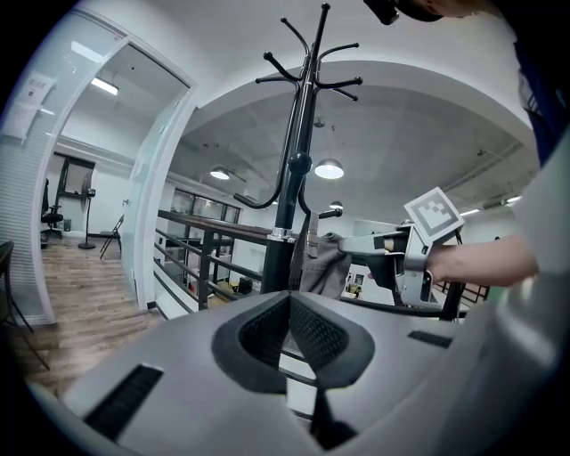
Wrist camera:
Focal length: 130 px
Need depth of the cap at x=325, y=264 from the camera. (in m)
Around 0.23 metres.
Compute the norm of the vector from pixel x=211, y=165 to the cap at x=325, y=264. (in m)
I get 4.99 metres.
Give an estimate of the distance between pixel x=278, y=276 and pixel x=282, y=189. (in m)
Close to 0.15 metres.
